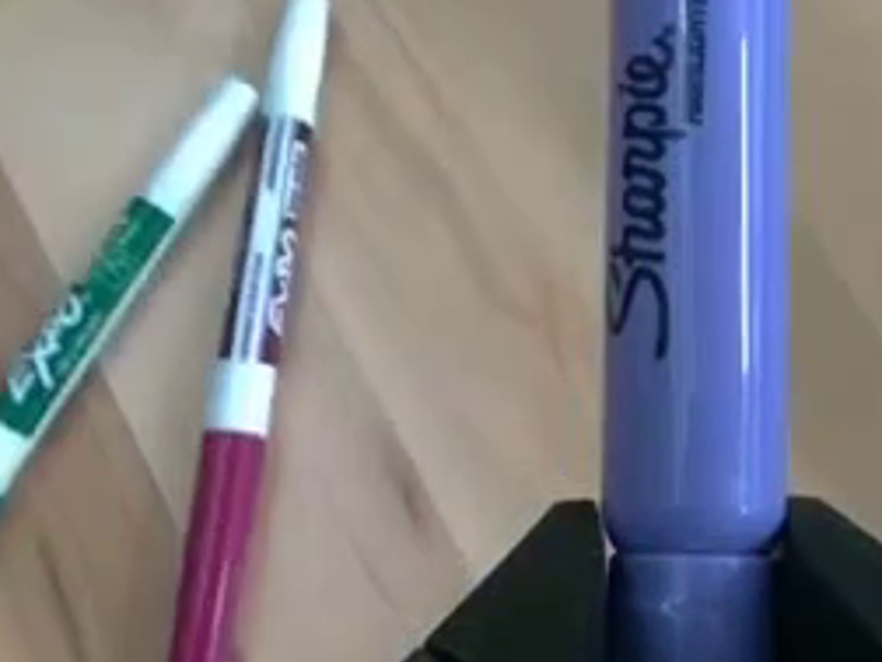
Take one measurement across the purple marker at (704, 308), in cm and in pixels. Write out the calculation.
Real size: about 1.6 cm
Edges: (607, 308), (785, 308)
Size in the image = 785 - 607 = 178 px
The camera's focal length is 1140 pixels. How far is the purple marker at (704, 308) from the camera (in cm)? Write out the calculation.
Distance = focal length * real size / size in the image = 1140 * 1.6 / 178 = 10.2 cm
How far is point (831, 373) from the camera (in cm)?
22.1
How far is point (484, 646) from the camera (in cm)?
7.5
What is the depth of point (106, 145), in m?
0.228
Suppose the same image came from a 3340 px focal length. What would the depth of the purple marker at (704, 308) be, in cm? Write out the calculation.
Distance = focal length * real size / size in the image = 3340 * 1.6 / 178 = 30.0 cm
